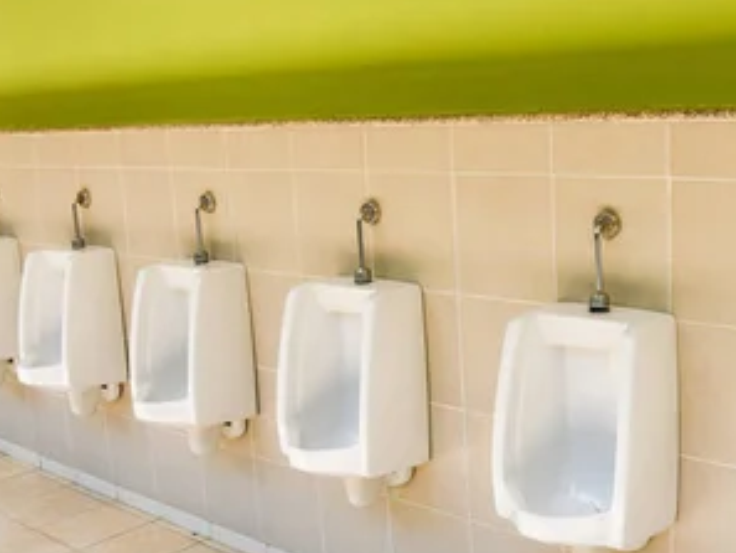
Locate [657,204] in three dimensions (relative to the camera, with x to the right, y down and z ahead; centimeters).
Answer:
(54, -13, 196)

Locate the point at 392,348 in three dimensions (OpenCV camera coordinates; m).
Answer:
(0.06, 0.16, 2.37)

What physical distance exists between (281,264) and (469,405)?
2.22 feet

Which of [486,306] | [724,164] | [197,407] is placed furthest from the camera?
[197,407]

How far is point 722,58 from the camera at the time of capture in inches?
76.9

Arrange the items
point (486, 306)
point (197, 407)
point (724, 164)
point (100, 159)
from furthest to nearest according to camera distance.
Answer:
point (100, 159) > point (197, 407) > point (486, 306) > point (724, 164)

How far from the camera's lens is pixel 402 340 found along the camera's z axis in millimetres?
2394

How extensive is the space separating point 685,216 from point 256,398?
1.40 m

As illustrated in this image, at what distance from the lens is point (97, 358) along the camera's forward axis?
10.8 feet

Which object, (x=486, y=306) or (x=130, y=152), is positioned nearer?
(x=486, y=306)

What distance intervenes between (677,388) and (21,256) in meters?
2.53

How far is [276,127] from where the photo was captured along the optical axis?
2706mm

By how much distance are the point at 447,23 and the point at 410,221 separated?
1.49ft

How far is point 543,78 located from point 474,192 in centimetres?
28

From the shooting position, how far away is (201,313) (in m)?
2.80

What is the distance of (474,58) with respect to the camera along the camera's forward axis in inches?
93.9

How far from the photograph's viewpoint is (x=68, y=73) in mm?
3624

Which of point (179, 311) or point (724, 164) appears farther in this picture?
point (179, 311)

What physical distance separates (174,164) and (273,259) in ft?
1.55

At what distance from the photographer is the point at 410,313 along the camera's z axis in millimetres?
2409

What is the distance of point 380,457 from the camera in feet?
7.70

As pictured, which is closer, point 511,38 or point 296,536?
point 511,38

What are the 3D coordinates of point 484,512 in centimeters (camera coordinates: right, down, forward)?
(26, 53, 240)
